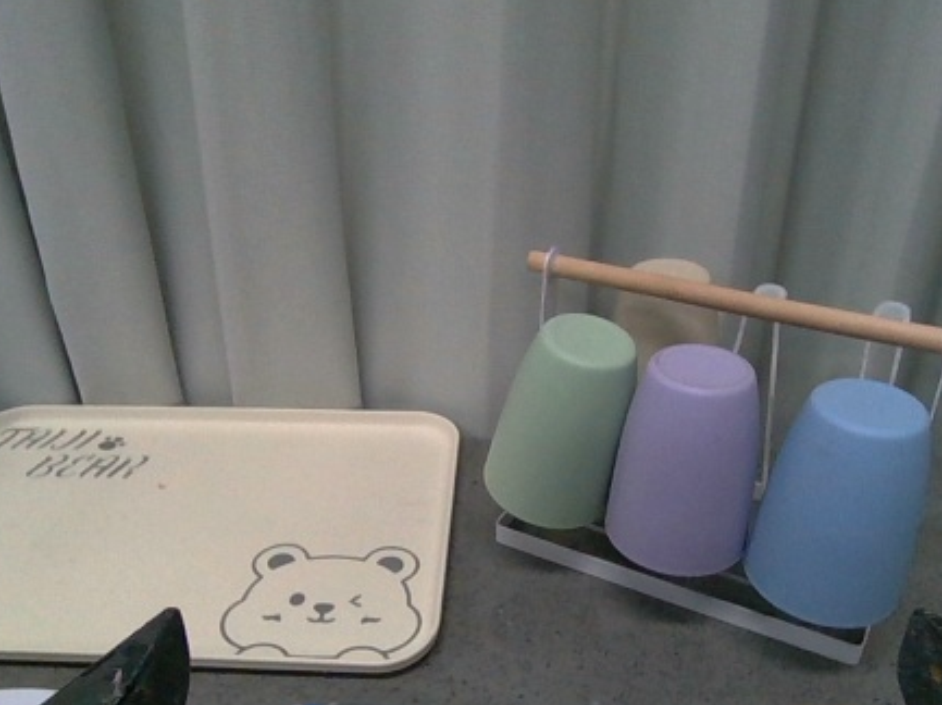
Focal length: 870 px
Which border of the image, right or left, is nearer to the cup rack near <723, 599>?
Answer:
right
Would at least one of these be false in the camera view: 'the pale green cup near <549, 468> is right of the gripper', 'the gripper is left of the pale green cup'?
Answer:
no
